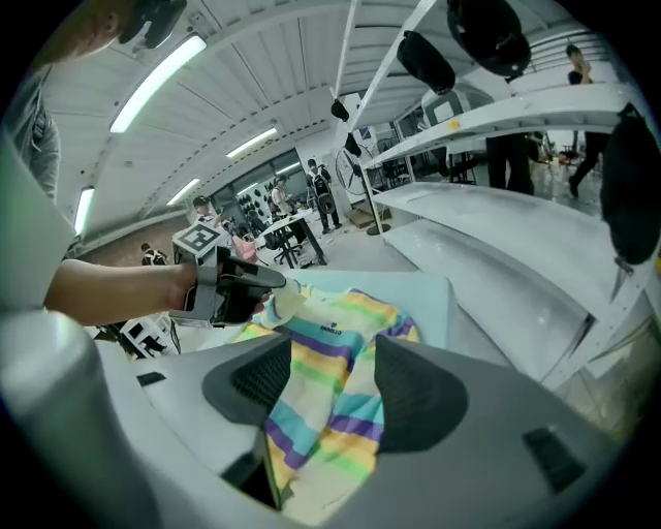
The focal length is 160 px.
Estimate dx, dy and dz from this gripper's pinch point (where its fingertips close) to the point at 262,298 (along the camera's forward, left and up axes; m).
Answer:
(0.156, 0.117, -0.015)

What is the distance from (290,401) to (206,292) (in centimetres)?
21.6

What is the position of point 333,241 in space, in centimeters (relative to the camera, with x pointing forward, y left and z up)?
(295.9, -2.1, 36.6)

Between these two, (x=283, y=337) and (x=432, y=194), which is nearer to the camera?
(x=283, y=337)

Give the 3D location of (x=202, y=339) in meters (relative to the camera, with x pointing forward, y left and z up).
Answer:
(1.636, 1.759, -1.079)

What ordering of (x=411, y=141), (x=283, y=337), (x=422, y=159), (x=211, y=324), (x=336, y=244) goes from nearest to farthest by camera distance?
(x=283, y=337), (x=211, y=324), (x=411, y=141), (x=336, y=244), (x=422, y=159)

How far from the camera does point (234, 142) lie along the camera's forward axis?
106.81 inches

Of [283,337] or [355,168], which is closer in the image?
[283,337]

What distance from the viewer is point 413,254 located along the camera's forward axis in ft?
4.219

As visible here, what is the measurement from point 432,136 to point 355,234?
2344 millimetres

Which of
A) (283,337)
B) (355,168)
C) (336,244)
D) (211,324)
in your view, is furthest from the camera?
(336,244)

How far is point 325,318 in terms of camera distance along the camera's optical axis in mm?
353

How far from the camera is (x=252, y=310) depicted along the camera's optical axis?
0.249 m

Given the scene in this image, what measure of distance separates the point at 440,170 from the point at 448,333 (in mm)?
2815

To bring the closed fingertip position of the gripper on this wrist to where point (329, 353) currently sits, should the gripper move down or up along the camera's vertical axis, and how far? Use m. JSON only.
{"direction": "down", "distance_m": 0.117}

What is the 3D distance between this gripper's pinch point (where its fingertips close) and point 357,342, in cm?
18.0

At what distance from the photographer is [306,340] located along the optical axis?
315 mm

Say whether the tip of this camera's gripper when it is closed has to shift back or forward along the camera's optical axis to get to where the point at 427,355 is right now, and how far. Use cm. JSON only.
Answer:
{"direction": "back", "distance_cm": 5.0}

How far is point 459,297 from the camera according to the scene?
0.748 metres

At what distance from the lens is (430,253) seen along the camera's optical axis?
3.911ft

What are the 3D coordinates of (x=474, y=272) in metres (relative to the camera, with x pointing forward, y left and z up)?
(0.816, -0.938, -0.078)

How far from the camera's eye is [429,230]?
151.3 cm

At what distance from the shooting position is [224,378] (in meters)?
0.042

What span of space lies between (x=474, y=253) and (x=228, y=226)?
2688mm

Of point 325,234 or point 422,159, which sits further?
point 422,159

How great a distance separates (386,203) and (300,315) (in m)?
1.295

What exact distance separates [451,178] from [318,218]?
12.354ft
